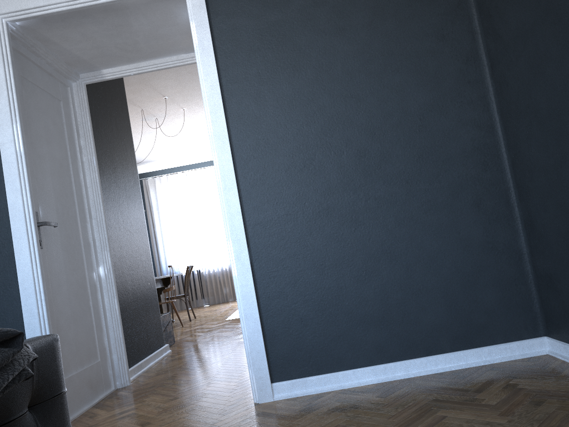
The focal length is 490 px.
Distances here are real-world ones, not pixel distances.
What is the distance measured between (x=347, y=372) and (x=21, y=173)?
1944 mm

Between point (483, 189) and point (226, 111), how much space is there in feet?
4.45

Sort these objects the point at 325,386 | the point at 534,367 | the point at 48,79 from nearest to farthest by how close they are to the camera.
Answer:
the point at 534,367, the point at 325,386, the point at 48,79

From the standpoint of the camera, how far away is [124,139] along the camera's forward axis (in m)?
4.44

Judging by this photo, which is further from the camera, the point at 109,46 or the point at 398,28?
the point at 109,46

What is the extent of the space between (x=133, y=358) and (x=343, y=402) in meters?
2.09

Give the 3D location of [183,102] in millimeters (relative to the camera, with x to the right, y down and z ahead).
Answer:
(-1384, -1621, 6725)

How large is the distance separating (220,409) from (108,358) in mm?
1259

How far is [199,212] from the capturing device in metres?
10.1

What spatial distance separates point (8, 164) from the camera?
8.32 feet

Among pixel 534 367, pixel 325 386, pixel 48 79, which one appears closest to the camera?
pixel 534 367

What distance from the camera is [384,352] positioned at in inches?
95.6

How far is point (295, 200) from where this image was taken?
2.50m

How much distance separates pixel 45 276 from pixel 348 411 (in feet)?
5.89

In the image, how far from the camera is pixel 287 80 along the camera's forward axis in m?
2.54

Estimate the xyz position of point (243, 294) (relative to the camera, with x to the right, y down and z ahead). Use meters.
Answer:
(-0.20, 0.36, 2.44)

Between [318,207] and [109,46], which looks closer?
[318,207]

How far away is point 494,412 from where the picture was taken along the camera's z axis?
177cm

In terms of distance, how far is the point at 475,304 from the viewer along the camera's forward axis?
243 centimetres

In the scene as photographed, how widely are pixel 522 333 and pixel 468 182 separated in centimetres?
78

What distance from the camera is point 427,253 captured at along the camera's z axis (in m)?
2.46

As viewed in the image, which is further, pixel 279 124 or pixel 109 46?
pixel 109 46

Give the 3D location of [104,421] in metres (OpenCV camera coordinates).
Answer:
(-0.94, 1.05, 2.58)
